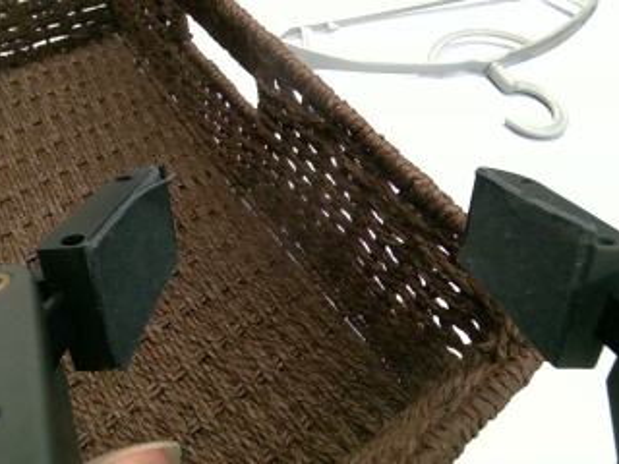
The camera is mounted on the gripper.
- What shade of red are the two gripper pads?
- The pads are black, not red.
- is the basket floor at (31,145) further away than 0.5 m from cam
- No.
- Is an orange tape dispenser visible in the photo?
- No, none is visible.
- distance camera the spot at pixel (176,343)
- Close to 0.215 m.
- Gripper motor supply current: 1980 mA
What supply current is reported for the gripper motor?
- 1980 mA
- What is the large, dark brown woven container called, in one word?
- Basket
